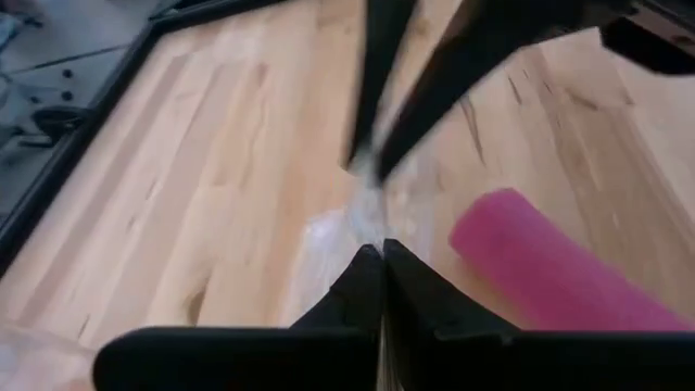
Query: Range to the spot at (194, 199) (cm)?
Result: 31.8 cm
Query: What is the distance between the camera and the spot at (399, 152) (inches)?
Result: 4.6 in
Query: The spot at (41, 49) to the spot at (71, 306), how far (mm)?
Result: 4179 mm
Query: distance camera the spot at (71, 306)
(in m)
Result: 0.287 m
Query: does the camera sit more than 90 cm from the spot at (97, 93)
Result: no
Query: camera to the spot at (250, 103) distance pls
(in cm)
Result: 37.8 cm
